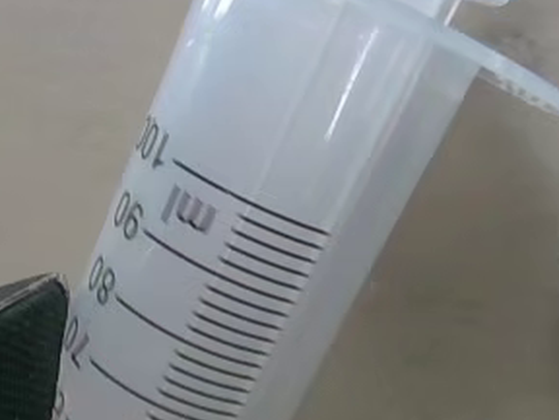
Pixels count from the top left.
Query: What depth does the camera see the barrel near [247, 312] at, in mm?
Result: approximately 89 mm
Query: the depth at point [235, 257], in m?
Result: approximately 0.088 m
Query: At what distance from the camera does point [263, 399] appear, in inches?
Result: approximately 3.6 in
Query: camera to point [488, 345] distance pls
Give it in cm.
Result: approximately 10.3 cm
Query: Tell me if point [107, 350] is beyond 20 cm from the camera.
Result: no
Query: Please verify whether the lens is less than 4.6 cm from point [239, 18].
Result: no
